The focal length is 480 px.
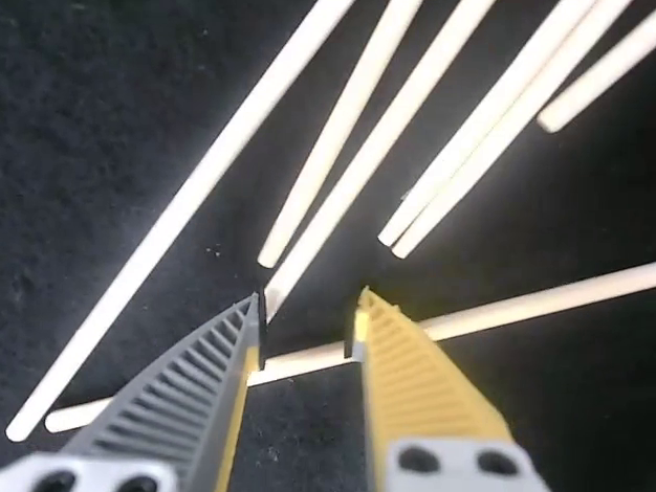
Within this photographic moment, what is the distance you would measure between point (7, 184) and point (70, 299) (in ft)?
0.11

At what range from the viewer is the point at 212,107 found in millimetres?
112

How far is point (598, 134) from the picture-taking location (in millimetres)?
114

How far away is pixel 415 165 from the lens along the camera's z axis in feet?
0.38

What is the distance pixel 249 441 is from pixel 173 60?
11.1 centimetres

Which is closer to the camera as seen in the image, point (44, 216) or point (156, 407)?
point (156, 407)

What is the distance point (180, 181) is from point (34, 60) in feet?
0.14

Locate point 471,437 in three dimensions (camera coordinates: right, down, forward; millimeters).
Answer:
(25, 33, 84)

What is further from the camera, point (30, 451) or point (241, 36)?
point (30, 451)

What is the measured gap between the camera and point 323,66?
10.9cm

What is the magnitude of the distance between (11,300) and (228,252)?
0.209ft

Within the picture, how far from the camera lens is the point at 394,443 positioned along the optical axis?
0.259ft

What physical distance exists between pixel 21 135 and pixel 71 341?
58 millimetres

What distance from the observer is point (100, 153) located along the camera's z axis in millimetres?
116

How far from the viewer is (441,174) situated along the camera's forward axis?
116 millimetres

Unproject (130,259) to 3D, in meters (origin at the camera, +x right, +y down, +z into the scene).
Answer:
(-0.053, 0.003, 0.126)

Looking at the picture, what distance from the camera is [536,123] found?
0.11 m

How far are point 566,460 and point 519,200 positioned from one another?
0.286 feet

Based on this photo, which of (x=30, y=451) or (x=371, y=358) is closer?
(x=371, y=358)

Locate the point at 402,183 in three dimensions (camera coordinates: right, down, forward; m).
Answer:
(0.019, -0.015, 0.118)

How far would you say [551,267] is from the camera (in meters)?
0.13
